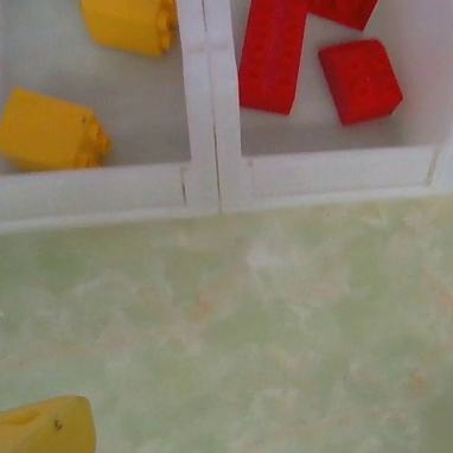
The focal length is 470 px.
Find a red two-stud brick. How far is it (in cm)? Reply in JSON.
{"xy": [358, 69], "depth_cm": 25.2}
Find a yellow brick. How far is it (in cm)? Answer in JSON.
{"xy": [44, 133], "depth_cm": 21.7}
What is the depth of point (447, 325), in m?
0.258
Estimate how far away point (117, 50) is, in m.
0.263
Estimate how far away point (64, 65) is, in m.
0.257
